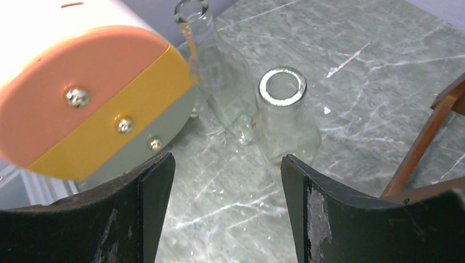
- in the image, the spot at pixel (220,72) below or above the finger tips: above
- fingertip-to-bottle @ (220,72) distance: 113 millimetres
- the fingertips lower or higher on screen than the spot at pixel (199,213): higher
